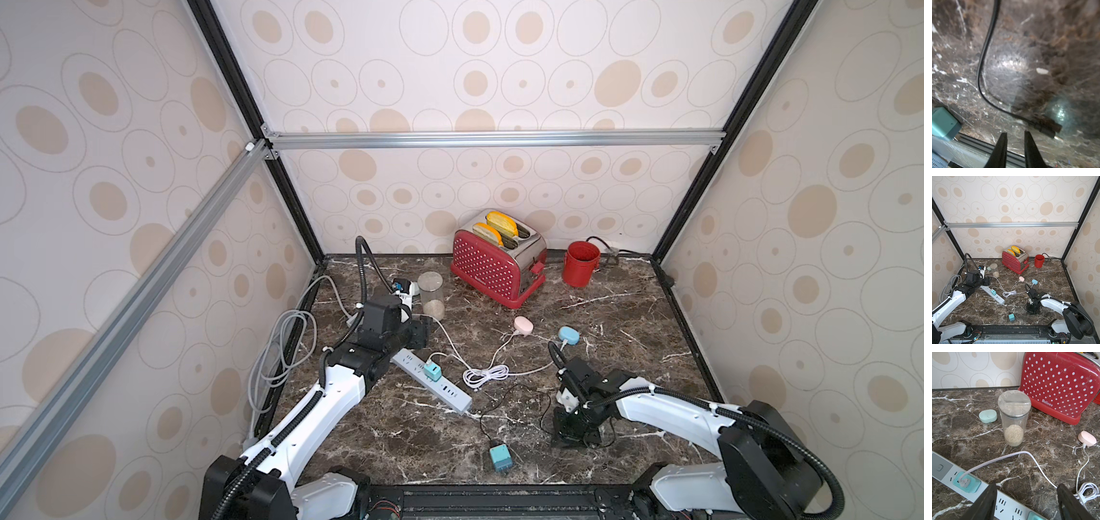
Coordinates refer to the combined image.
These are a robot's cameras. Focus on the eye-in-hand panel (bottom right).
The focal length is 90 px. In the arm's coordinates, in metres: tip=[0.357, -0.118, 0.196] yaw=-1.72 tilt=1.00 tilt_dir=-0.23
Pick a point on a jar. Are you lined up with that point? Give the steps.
Jar: at (1014, 420)
Going straight down, the gripper lands at: (1017, 492)
Gap right in the picture ≈ -0.018 m
Gap up in the picture ≈ 0.117 m
Picture right, in the arm's axes = (cos(yaw), sin(yaw)) = (cos(-1.72), sin(-1.72)) = (-0.149, -0.989)
Picture up, in the arm's axes = (-sin(yaw), cos(yaw)) = (0.989, -0.149)
Move = gap right × picture right + gap up × picture up = -0.018 × (-0.149, -0.989) + 0.117 × (0.989, -0.149) = (0.118, 0.000) m
Target = tip + move = (0.357, -0.118) + (0.118, 0.000) = (0.475, -0.118) m
Distance to move = √(0.118² + 0.000²) = 0.118 m
Lined up (within 0.02 m)? 0.118 ≥ 0.02, so no
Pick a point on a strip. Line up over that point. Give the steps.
Strip: at (936, 467)
Going straight down, the gripper lands at: (1017, 492)
Gap right in the picture ≈ -0.202 m
Gap up in the picture ≈ 0.052 m
Picture right, in the arm's axes = (cos(yaw), sin(yaw)) = (cos(-1.72), sin(-1.72)) = (-0.149, -0.989)
Picture up, in the arm's axes = (-sin(yaw), cos(yaw)) = (0.989, -0.149)
Move = gap right × picture right + gap up × picture up = -0.202 × (-0.149, -0.989) + 0.052 × (0.989, -0.149) = (0.082, 0.192) m
Target = tip + move = (0.357, -0.118) + (0.082, 0.192) = (0.439, 0.074) m
Distance to move = √(0.082² + 0.192²) = 0.209 m
Lined up before the move (within 0.02 m)? 0.209 ≥ 0.02, so no
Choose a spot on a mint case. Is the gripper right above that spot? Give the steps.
Mint case: at (988, 416)
Going straight down, the gripper lands at: (1017, 492)
Gap right in the picture ≈ -0.110 m
Gap up in the picture ≈ 0.214 m
Picture right, in the arm's axes = (cos(yaw), sin(yaw)) = (cos(-1.72), sin(-1.72)) = (-0.149, -0.989)
Picture up, in the arm's axes = (-sin(yaw), cos(yaw)) = (0.989, -0.149)
Move = gap right × picture right + gap up × picture up = -0.110 × (-0.149, -0.989) + 0.214 × (0.989, -0.149) = (0.228, 0.077) m
Target = tip + move = (0.357, -0.118) + (0.228, 0.077) = (0.585, -0.041) m
Distance to move = √(0.228² + 0.077²) = 0.241 m
Lined up (within 0.02 m)? 0.241 ≥ 0.02, so no
